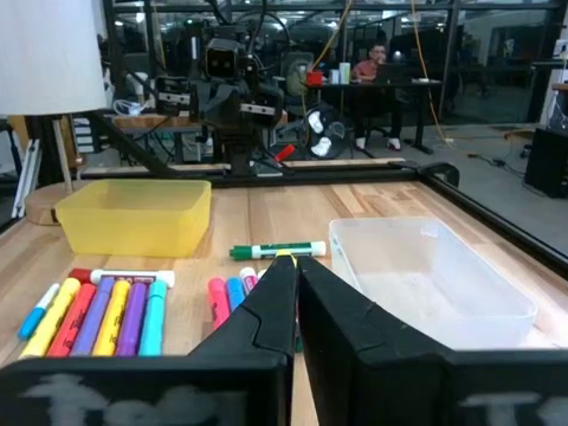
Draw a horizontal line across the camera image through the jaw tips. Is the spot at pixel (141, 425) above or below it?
Below

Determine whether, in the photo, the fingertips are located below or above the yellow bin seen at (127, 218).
Below

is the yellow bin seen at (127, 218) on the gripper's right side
Nope

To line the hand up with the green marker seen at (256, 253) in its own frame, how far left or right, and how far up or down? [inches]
0.9 in to the left, 6.3 in down

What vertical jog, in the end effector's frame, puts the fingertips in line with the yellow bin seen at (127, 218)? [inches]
4.7 in down

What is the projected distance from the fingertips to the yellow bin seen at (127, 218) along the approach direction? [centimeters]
35.3 cm

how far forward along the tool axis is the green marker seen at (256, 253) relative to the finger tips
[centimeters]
33.8 cm

